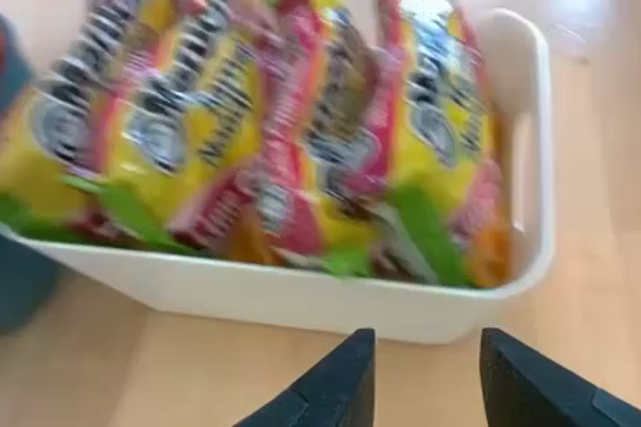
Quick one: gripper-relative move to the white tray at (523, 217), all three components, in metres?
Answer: right: 0.045, up: 0.010, forward: 0.084
